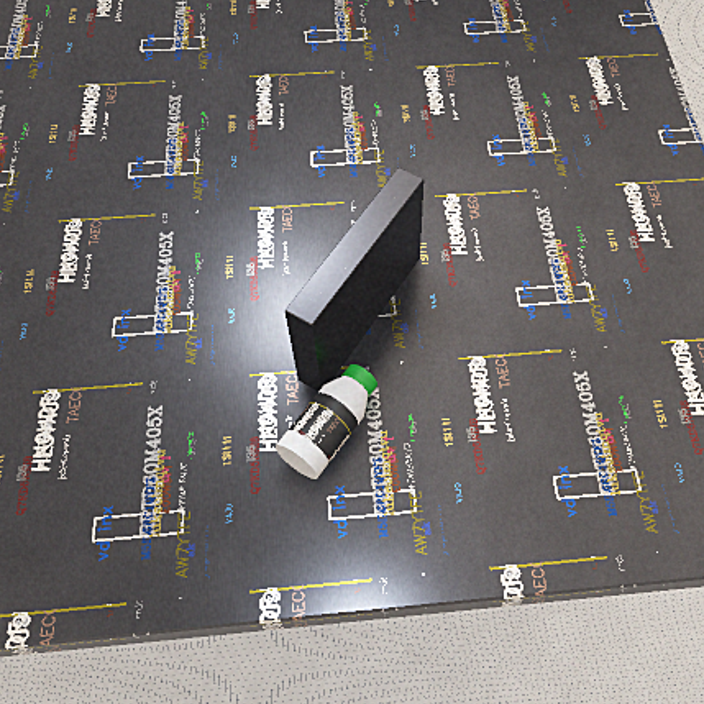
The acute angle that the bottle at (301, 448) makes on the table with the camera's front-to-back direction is 39 deg.
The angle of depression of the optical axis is 61 deg.
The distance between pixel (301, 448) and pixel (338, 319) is 11 cm.
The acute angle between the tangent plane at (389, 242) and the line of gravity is 0 deg.
